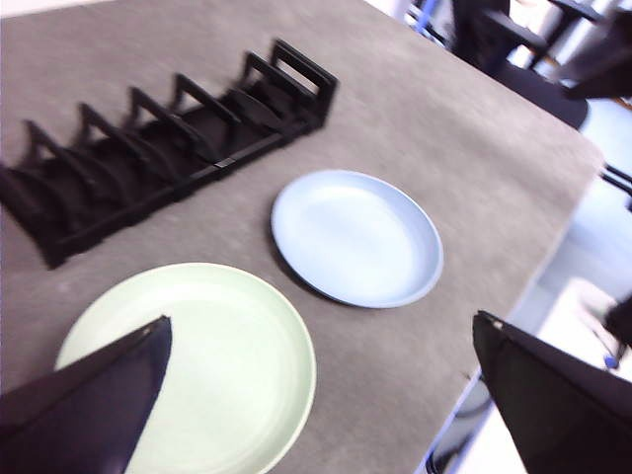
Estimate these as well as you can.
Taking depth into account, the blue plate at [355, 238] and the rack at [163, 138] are 25.7 centimeters apart.
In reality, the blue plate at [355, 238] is 20.5 centimeters wide.
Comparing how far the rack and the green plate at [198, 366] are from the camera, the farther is the rack.
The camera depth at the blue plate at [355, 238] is 53.2 centimeters.
